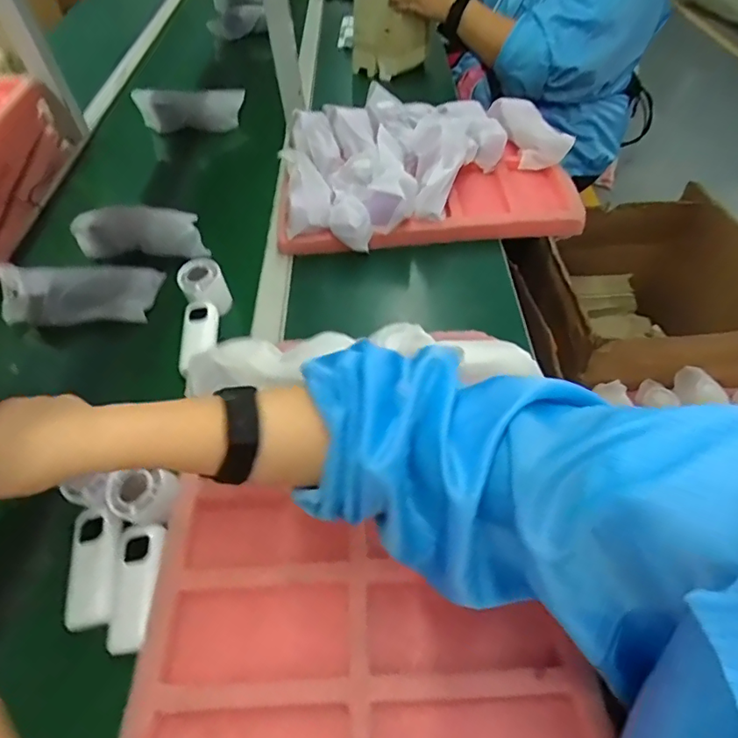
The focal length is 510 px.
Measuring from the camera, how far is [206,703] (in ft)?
1.216

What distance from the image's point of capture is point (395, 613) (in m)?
0.396

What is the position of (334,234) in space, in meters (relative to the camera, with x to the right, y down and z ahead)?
(-0.047, -0.183, 0.690)

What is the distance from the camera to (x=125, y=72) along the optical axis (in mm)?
1185

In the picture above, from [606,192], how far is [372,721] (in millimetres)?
2353

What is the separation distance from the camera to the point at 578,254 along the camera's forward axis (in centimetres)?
137.4

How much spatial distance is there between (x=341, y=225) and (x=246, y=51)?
874 mm

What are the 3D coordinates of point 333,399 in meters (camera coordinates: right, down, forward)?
(-0.022, 0.019, 0.320)

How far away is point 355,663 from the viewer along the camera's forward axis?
0.372 m

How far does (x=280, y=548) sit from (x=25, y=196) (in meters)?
0.765

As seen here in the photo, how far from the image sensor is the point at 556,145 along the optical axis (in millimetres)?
777

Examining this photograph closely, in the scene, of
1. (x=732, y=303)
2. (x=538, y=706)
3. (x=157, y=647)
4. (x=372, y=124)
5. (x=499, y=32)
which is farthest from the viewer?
(x=732, y=303)

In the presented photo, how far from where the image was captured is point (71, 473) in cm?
31.9

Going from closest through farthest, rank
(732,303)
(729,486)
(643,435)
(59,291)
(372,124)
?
(729,486), (643,435), (59,291), (372,124), (732,303)

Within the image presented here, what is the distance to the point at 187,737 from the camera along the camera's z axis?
358mm

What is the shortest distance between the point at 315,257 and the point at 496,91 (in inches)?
26.66

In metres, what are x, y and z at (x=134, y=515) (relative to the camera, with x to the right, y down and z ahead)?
(-0.206, 0.129, 0.447)

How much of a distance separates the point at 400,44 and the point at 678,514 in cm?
109.6

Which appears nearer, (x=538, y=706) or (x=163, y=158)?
(x=538, y=706)

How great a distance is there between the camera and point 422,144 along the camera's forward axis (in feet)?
2.429

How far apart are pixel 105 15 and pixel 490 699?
2.341 metres

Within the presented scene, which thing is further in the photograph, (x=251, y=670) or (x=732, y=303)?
(x=732, y=303)
